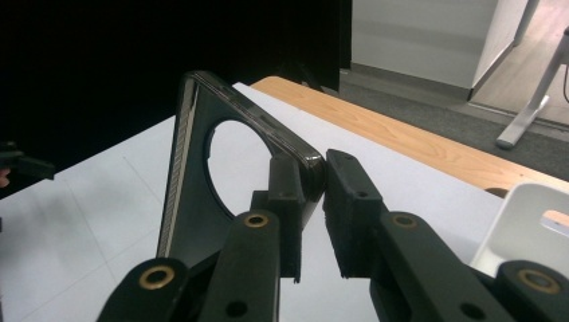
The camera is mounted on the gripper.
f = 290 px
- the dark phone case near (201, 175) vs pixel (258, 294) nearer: Pixel (258, 294).
